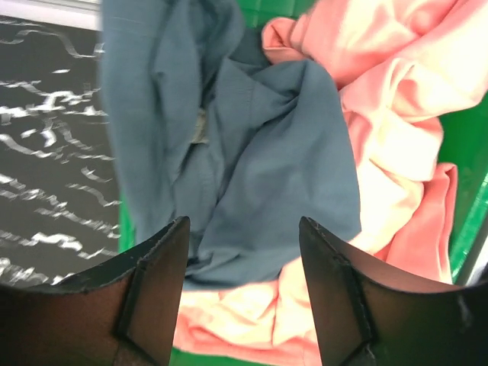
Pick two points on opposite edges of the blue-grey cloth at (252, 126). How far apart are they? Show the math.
Real size ≈ 14.5 cm
Endpoints: (114, 154), (341, 109)
Size in pixels = √((341 − 114)² + (154 − 109)²) = 231 px
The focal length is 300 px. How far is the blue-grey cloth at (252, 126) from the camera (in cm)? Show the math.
Distance = focal length × real size / size in pixels = 300 × 14.5 / 231 = 18.8 cm
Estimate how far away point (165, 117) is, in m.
0.201
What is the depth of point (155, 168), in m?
0.208
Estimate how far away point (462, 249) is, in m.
0.201
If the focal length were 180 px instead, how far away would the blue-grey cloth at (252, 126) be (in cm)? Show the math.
Distance = focal length × real size / size in pixels = 180 × 14.5 / 231 = 11.3 cm
